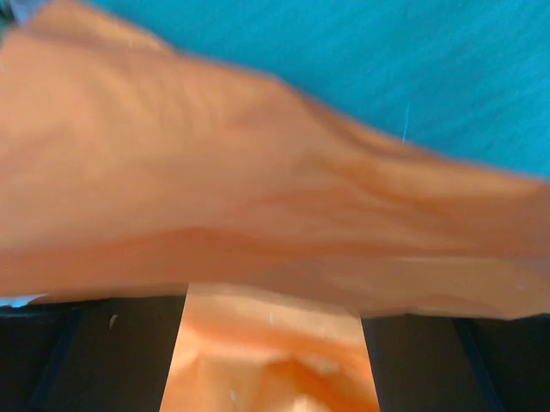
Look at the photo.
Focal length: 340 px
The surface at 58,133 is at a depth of 0.26 metres.
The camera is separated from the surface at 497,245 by 0.20 metres.
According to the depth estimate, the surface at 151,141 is 0.24 metres from the camera.
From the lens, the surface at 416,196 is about 0.21 metres away.
